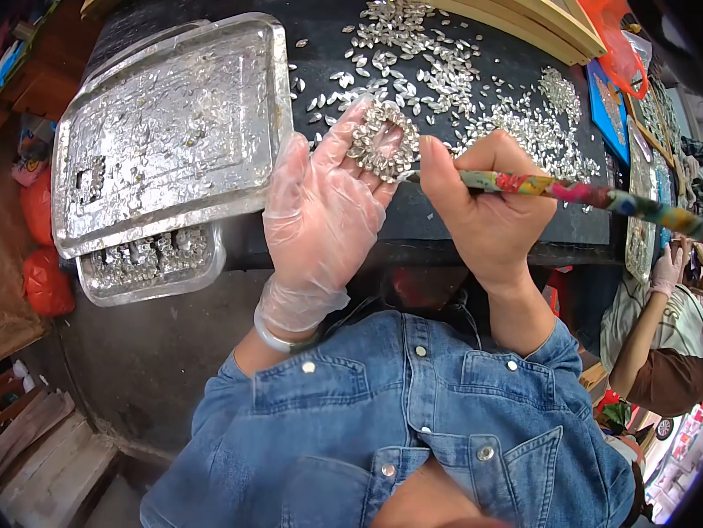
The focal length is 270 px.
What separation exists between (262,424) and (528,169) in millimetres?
244

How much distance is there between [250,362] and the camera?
0.891ft

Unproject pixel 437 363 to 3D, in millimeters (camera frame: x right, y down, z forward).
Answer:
(84, 94, 238)

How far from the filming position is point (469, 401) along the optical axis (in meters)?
0.20

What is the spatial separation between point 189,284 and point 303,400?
141mm

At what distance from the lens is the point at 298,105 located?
0.21 m

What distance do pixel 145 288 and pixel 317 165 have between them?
0.645 ft

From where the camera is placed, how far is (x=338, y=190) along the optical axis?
0.19 meters

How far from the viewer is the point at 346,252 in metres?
0.20

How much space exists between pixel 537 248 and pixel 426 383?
0.20m

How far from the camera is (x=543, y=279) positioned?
431 millimetres

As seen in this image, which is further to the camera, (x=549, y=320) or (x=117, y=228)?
(x=549, y=320)

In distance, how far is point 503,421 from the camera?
0.543 feet

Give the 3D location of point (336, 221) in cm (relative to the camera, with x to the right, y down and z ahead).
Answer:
(-1.1, -3.0, 19.0)

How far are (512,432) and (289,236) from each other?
22.6 centimetres

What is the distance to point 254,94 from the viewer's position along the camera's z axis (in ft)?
0.62

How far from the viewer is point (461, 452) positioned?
14.0cm

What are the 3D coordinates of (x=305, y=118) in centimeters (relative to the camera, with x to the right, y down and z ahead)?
(-3.9, -12.9, 21.2)

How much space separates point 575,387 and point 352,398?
0.24 m
